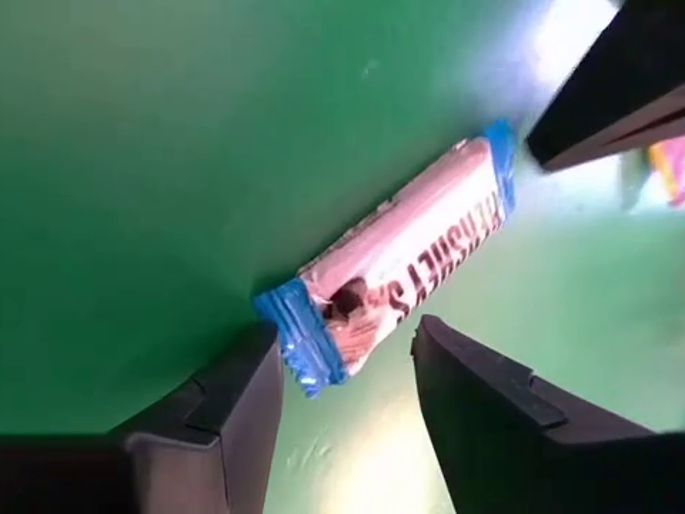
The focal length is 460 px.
**Question:** Which is nearer to us in this shot, the white-and-blue bar seen at x=400, y=266 or point x=473, y=477?
**Answer:** Point x=473, y=477.

**Question:** How far is point x=483, y=374 from me, looking through this camera? No need to be exact.
**Answer:** 8 cm.

**Question:** what depth is point x=10, y=349 at
No need to be exact.
**Answer:** 7 cm.

**Question:** I want to know how far the white-and-blue bar seen at x=400, y=266 is from point x=473, y=477. No need to be exact.
**Answer:** 5 cm.

**Question:** closer one? point x=213, y=283 / point x=490, y=281
**Answer:** Point x=213, y=283.

